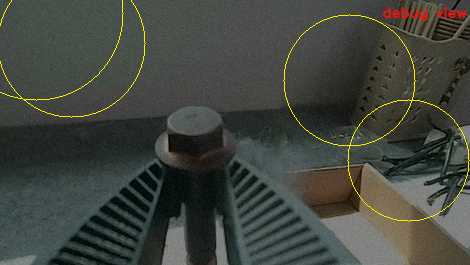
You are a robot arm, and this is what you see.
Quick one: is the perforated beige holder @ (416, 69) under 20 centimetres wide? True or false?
True
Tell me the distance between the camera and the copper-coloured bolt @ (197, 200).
As far as I can tell, the copper-coloured bolt @ (197, 200) is 11.4 centimetres from the camera.
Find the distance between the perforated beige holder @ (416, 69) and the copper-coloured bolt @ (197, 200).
The copper-coloured bolt @ (197, 200) lies at a distance from the perforated beige holder @ (416, 69) of about 51.4 centimetres.
